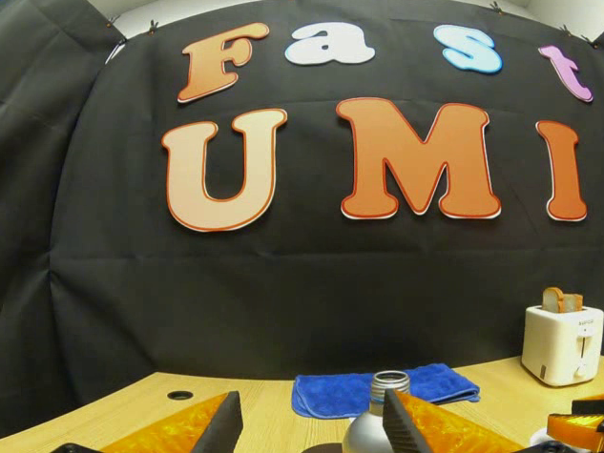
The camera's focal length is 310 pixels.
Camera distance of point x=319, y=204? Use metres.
It's 0.592m away.
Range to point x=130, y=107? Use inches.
Roughly 26.4in.
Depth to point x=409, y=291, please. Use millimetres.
About 566mm from the camera.
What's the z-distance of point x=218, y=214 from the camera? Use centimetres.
About 60.2cm.
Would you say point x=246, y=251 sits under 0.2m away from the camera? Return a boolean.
False
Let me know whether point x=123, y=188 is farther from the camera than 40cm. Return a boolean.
True
